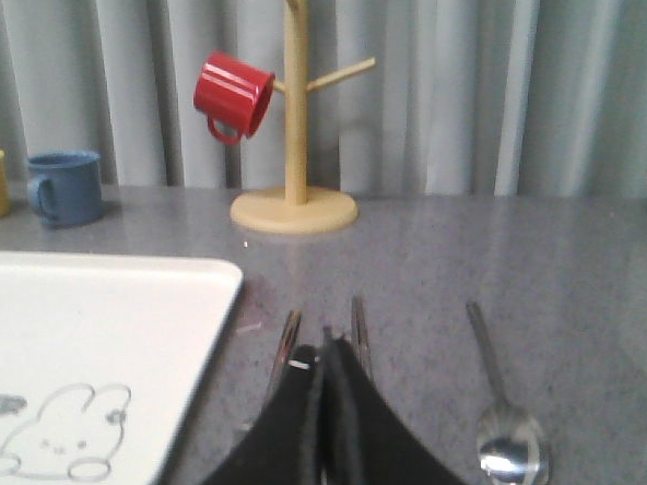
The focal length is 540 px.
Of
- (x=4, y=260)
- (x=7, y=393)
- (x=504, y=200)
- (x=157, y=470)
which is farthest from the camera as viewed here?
(x=504, y=200)

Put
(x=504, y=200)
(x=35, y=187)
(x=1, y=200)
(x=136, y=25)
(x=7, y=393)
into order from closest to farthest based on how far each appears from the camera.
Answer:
(x=7, y=393) → (x=35, y=187) → (x=1, y=200) → (x=136, y=25) → (x=504, y=200)

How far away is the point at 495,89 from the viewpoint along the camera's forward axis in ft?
2.197

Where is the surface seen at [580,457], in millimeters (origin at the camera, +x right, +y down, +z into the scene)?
(130, 108, 278)

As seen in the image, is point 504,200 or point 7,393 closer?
point 7,393

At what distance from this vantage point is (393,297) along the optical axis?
436 mm

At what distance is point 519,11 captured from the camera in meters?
0.620

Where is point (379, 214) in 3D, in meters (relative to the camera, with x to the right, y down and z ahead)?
(0.067, -0.033, 0.638)

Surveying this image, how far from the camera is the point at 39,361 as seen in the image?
1.128 ft

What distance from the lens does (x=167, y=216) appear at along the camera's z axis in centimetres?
61.8

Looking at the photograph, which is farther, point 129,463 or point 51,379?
point 51,379

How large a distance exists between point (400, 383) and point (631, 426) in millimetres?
125

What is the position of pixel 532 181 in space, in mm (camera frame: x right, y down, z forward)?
(275, -80, 715)

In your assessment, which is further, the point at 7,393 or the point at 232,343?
the point at 232,343

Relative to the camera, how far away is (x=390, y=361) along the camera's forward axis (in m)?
0.354

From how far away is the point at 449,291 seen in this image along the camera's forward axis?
450 millimetres

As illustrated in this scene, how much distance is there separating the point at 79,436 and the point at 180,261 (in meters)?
0.200

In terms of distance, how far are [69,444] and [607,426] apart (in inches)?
11.23

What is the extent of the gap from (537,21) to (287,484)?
67.8cm

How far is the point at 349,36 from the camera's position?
63.5 centimetres

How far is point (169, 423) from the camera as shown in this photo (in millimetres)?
293

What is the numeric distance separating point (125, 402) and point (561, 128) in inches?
23.91

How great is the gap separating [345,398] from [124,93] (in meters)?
0.671
